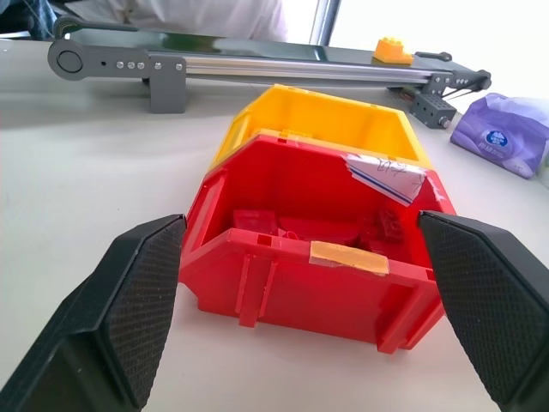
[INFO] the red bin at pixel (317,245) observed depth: 6.4in.
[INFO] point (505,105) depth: 18.6in.
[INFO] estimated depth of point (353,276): 6.6in.
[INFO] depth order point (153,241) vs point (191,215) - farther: Point (191,215).
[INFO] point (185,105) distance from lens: 16.6in.
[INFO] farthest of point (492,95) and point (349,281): Point (492,95).
